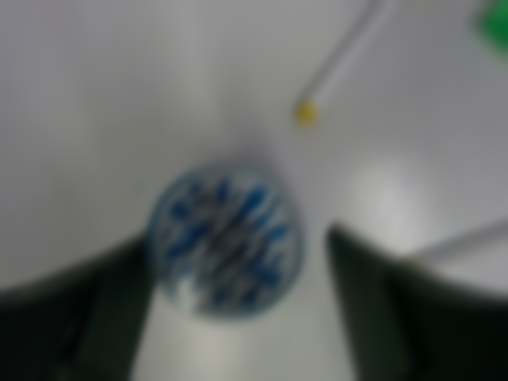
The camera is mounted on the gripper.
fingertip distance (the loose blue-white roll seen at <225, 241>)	3.1 centimetres
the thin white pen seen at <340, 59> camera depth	18.2 centimetres
